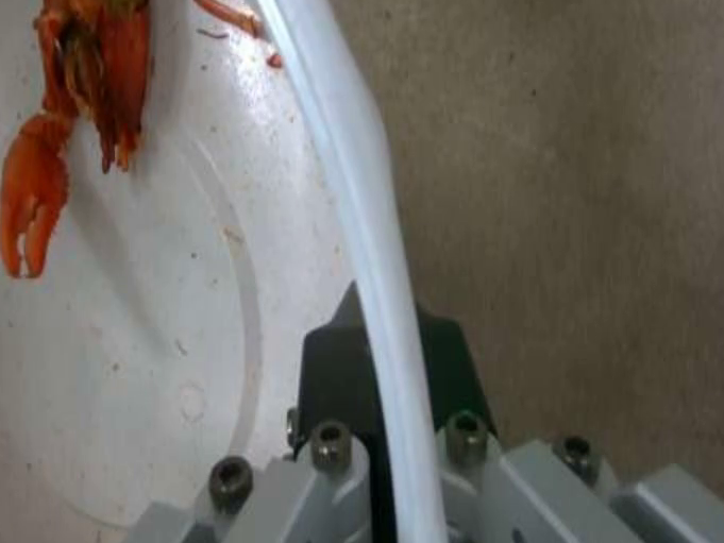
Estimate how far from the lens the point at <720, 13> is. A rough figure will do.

24 in

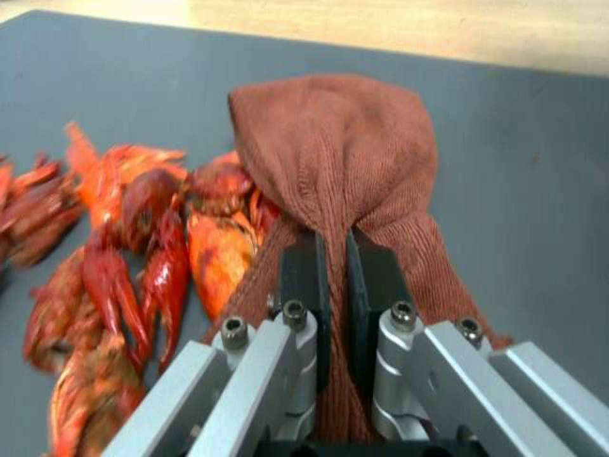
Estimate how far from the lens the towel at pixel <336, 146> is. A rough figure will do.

6 in

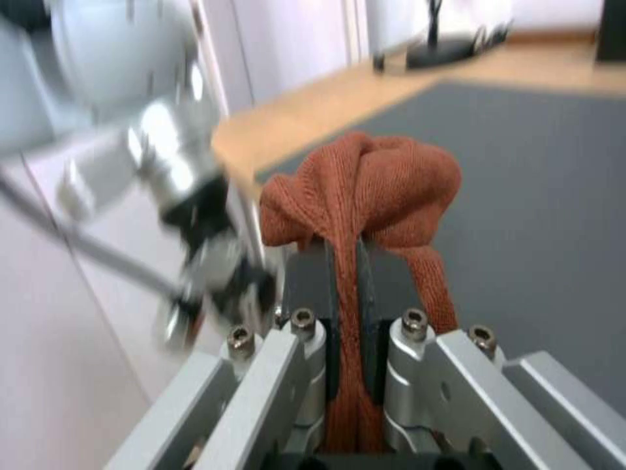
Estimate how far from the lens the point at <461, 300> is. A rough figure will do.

9 in

